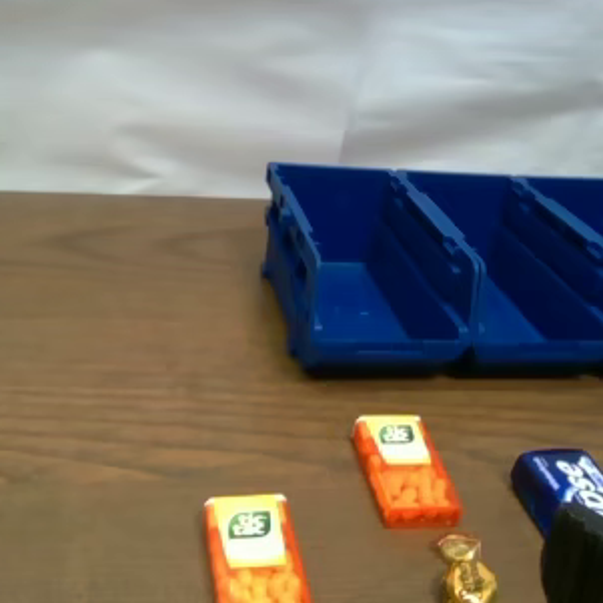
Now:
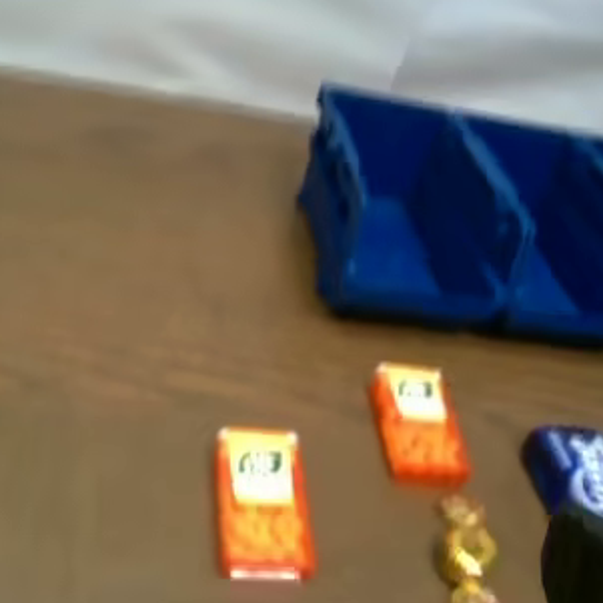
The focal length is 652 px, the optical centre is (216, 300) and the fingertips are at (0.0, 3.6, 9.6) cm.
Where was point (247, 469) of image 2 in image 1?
[237, 533]
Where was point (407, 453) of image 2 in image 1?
[397, 498]
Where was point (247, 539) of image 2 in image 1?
out of view
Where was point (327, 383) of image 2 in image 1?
[309, 441]
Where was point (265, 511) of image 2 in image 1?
[259, 573]
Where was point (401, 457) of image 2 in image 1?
[391, 503]
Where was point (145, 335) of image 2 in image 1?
[124, 418]
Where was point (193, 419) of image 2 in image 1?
[180, 493]
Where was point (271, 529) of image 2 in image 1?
[268, 591]
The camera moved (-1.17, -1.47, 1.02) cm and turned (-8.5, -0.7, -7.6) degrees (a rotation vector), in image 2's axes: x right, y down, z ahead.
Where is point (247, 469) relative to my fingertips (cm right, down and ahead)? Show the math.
Match in image 1: (237, 533)
Lens distortion: small
Corrected for the turn = (237, 533) rotated by (8.5, 0.7, 7.6) degrees = (220, 430)
Parallax in y = 430 - 469 = -39 px
Pixels from centre = 430 - 300 = 130 px
Depth = (focal length * move down - pixels from centre * move ahead) / parallax = (652 * (-1.47) - 130 * 1.02) / (-39) = (-958.44 - 132.6) / (-39) = -1091.04 / (-39) = 28.0 cm
Right of the camera = (x - centre x) * depth / focal length = (247 - 216) * 28.0 / 652 = 1.3 cm
Down from the camera = (y - centre y) * depth / focal length = (469 - 300) * 28.0 / 652 = 7.3 cm
Offset = (right, down, depth) - fingertips = (1.3, 7.3, 28.0) - (0.0, 3.6, 9.6) = (1.3, 3.7, 18.4) cm
Between the fingers? no
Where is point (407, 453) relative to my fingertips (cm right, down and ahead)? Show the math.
Match in image 1: (397, 498)
Lens distortion: small
Corrected for the turn = (397, 498) rotated by (8.5, 0.7, 7.6) degrees = (378, 419)
Parallax in y = 419 - 453 = -34 px
Pixels from centre = 419 - 300 = 119 px
Depth = (focal length * move down - pixels from centre * move ahead) / parallax = (652 * (-1.47) - 119 * 1.02) / (-34) = (-958.44 - 121.38) / (-34) = -1079.82 / (-34) = 31.8 cm
Right of the camera = (x - centre x) * depth / focal length = (407 - 216) * 31.8 / 652 = 9.3 cm
Down from the camera = (y - centre y) * depth / focal length = (453 - 300) * 31.8 / 652 = 7.5 cm
Offset = (right, down, depth) - fingertips = (9.3, 7.5, 31.8) - (0.0, 3.6, 9.6) = (9.3, 3.9, 22.2) cm
Between the fingers? no
